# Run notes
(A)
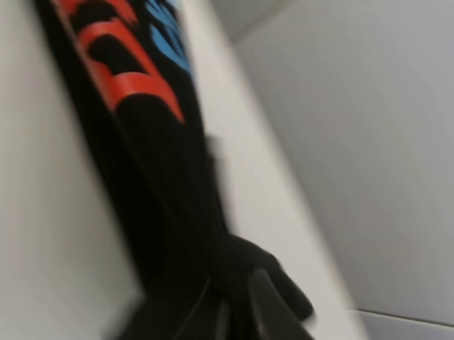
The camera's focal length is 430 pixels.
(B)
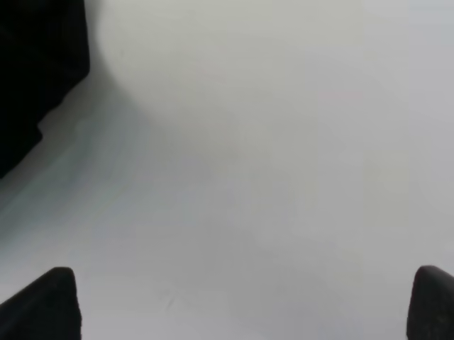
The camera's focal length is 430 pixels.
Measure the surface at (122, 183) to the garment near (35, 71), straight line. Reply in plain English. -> Just about 3 inches.
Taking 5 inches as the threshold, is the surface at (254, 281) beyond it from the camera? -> Yes.
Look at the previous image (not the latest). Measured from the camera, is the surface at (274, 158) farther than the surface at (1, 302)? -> Yes.
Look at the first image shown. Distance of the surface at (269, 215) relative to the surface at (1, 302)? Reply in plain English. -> Estimated: 9 inches.
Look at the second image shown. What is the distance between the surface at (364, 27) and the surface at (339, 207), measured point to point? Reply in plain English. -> They're about 4 inches apart.
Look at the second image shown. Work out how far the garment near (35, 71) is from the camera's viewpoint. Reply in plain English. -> It's roughly 8 inches from the lens.
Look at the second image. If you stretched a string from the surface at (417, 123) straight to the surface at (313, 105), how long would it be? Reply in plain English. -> They're about 2 inches apart.
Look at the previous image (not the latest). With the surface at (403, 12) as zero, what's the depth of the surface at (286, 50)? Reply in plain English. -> 4 inches more distance.
